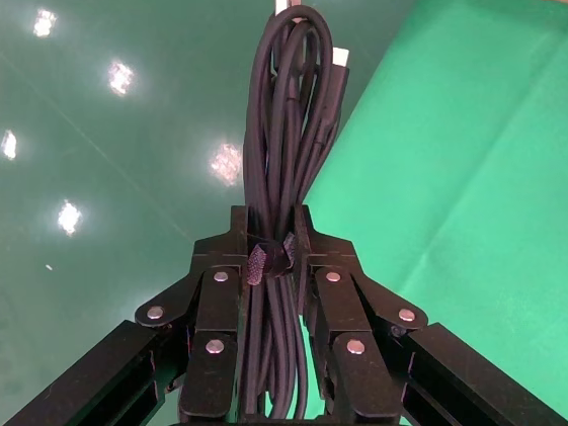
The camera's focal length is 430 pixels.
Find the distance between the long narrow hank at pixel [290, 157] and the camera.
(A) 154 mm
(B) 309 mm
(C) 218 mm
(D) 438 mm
A
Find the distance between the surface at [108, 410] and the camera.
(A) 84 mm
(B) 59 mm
A
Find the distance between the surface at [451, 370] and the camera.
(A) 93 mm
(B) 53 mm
A
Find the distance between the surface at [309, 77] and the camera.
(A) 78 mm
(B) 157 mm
B
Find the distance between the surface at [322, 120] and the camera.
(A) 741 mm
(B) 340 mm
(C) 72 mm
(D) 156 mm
D
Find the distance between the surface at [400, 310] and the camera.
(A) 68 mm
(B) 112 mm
B
